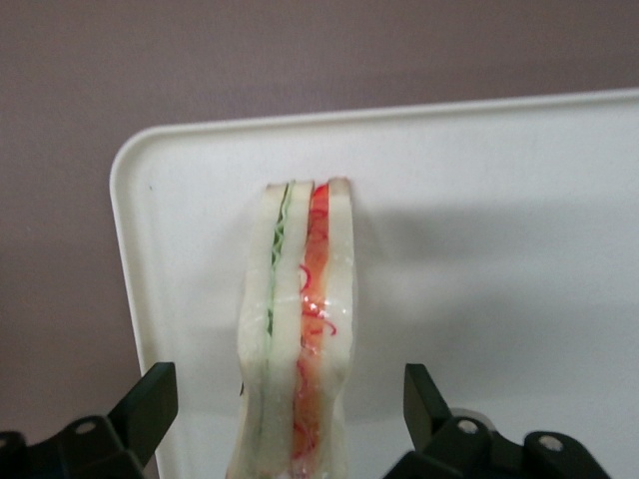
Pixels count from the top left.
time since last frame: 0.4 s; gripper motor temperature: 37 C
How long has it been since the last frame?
It has been 0.4 s since the last frame.
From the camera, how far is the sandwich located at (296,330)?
around 6 inches
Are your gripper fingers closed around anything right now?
No, your gripper fingers are apart with nothing held between them.
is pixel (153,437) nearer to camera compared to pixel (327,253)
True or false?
true
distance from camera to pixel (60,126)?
around 9 inches
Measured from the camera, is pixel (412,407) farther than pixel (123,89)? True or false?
false
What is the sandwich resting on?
The sandwich is resting on a white tray.
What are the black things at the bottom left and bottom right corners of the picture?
They are the fingers of your gripper.
